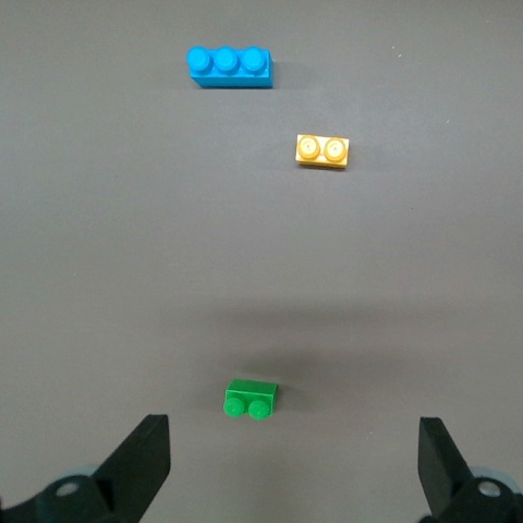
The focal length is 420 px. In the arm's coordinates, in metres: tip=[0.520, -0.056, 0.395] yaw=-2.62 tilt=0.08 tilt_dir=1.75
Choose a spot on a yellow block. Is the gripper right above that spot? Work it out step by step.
Yellow block: at (323, 151)
Going straight down, the gripper lands at: (322, 264)
Error right in the image ≈ 0.004 m
Error up in the image ≈ 0.142 m
Image right, in the arm's axes = (cos(yaw), sin(yaw)) = (cos(-2.62), sin(-2.62)) = (-0.867, -0.498)
Image up, in the arm's axes = (-sin(yaw), cos(yaw)) = (0.498, -0.867)
Move = error right × image right + error up × image up = 0.004 × (-0.867, -0.498) + 0.142 × (0.498, -0.867) = (0.067, -0.125) m
Goal = tip + move = (0.520, -0.056) + (0.067, -0.125) = (0.587, -0.181) m
Distance to move = √(0.067² + (-0.125)²) = 0.142 m
Lined up (within 0.02 m)? 0.142 ≥ 0.02, so no
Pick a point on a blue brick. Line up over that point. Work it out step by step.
Blue brick: at (226, 65)
Going straight down, the gripper lands at: (322, 264)
Error right in the image ≈ -0.105 m
Error up in the image ≈ 0.239 m
Image right, in the arm's axes = (cos(yaw), sin(yaw)) = (cos(-2.62), sin(-2.62)) = (-0.867, -0.498)
Image up, in the arm's axes = (-sin(yaw), cos(yaw)) = (0.498, -0.867)
Move = error right × image right + error up × image up = -0.105 × (-0.867, -0.498) + 0.239 × (0.498, -0.867) = (0.210, -0.155) m
Goal = tip + move = (0.520, -0.056) + (0.210, -0.155) = (0.730, -0.211) m
Distance to move = √(0.210² + (-0.155)²) = 0.261 m
Lined up before moving (within 0.02 m)? 0.261 ≥ 0.02, so no
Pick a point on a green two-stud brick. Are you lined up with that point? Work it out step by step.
Green two-stud brick: at (250, 397)
Going straight down, the gripper lands at: (322, 264)
Error right in the image ≈ -0.097 m
Error up in the image ≈ -0.165 m
Image right, in the arm's axes = (cos(yaw), sin(yaw)) = (cos(-2.62), sin(-2.62)) = (-0.867, -0.498)
Image up, in the arm's axes = (-sin(yaw), cos(yaw)) = (0.498, -0.867)
Move = error right × image right + error up × image up = -0.097 × (-0.867, -0.498) + (-0.165) × (0.498, -0.867) = (0.002, 0.191) m
Goal = tip + move = (0.520, -0.056) + (0.002, 0.191) = (0.522, 0.135) m
Distance to move = √(0.002² + 0.191²) = 0.191 m
Lined up (within 0.02 m)? 0.191 ≥ 0.02, so no
